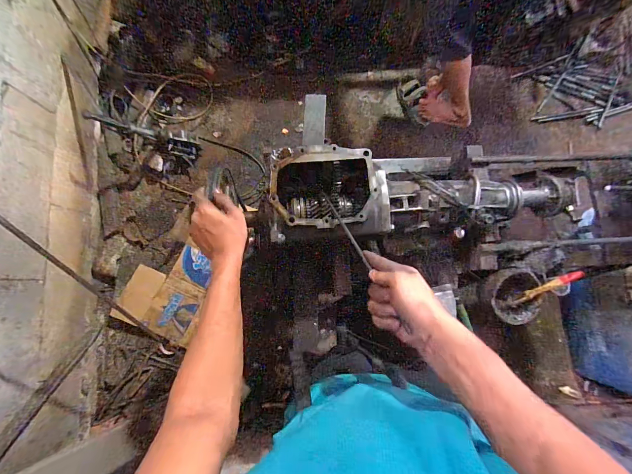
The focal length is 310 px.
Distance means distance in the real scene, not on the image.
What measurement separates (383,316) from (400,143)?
1.288 m

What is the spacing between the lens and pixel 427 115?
1.430 meters

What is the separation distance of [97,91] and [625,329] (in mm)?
2230

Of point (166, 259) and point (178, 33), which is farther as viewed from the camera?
point (178, 33)

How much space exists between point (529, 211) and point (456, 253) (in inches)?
7.38

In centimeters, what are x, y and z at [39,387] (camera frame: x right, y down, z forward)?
(-88.0, 47.7, 97.9)

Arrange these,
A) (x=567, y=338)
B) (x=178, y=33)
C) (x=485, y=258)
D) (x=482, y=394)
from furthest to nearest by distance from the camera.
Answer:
(x=178, y=33)
(x=567, y=338)
(x=485, y=258)
(x=482, y=394)

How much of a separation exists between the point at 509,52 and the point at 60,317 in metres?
2.187

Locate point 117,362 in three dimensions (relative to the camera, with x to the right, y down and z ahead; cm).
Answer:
(-78.7, 50.0, 122.2)

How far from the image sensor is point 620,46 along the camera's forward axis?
1.452 metres

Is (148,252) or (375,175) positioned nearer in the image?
(375,175)

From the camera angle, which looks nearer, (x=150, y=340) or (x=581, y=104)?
(x=150, y=340)

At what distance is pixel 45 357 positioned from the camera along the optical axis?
100.5cm

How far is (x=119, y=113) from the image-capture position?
1.312 metres

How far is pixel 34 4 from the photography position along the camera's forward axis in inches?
40.42

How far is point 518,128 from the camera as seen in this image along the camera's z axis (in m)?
1.601

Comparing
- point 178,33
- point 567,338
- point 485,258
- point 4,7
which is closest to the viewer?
point 485,258

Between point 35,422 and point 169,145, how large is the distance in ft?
3.410

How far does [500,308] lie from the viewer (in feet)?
2.333

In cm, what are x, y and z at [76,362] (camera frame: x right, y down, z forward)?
(-88.9, 46.6, 114.4)

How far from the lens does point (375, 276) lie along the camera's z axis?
1.335 ft

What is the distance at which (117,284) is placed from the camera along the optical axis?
1.248 meters

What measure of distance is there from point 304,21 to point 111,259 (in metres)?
1.392
